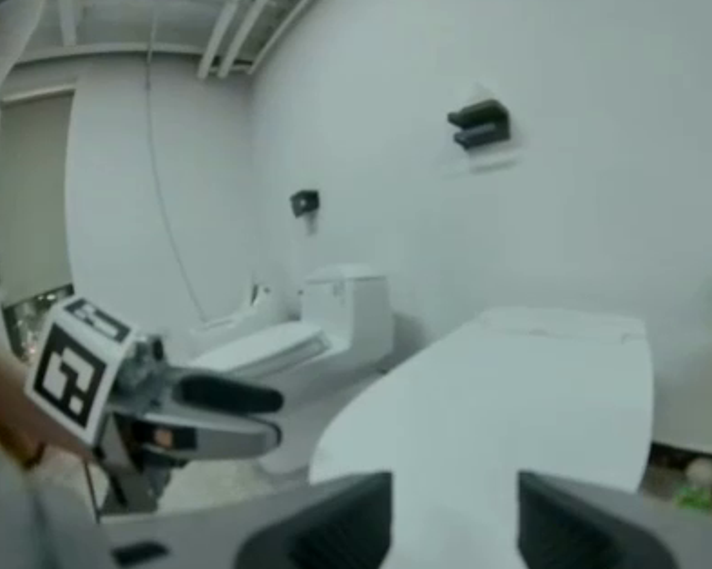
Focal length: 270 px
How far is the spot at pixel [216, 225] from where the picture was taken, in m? 2.470 meters.
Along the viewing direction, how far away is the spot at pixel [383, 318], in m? 1.036 meters.
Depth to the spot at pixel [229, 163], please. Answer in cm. 253.8 centimeters.
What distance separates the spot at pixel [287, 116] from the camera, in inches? 77.1 inches.
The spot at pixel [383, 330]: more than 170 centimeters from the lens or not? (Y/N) N.
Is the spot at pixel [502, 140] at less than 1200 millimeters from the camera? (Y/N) Y.
